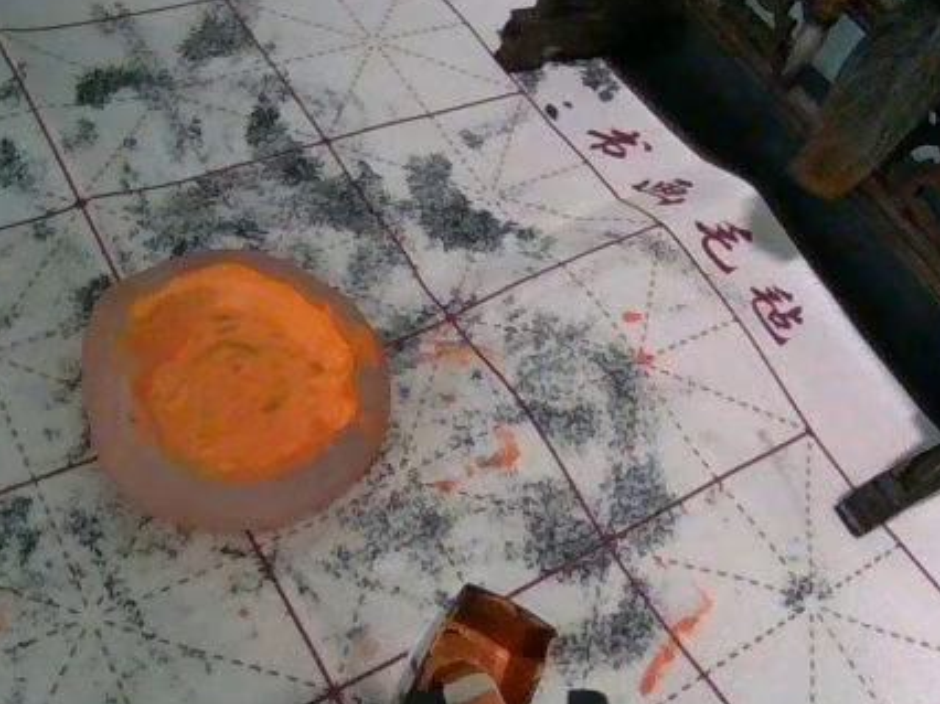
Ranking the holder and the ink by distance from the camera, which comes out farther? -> ink
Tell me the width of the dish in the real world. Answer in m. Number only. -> 0.093
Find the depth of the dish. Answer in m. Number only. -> 0.257
